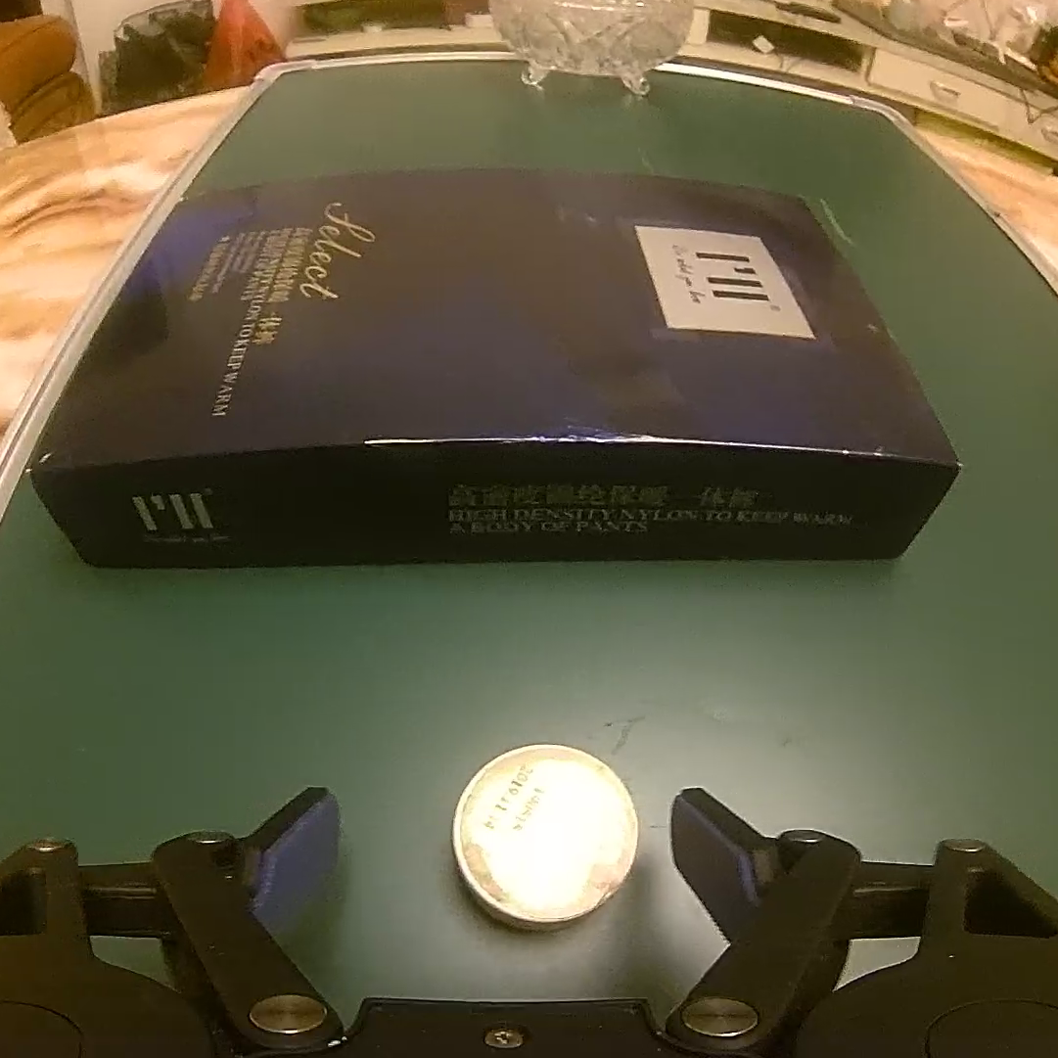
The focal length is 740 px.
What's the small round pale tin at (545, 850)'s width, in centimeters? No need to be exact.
about 4 cm
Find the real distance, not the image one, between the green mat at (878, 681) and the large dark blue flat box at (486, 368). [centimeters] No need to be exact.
about 15 cm
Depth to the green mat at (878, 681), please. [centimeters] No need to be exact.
about 20 cm
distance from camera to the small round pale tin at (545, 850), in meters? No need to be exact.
about 0.15 m
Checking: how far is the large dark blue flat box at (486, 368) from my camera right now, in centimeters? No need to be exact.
about 19 cm
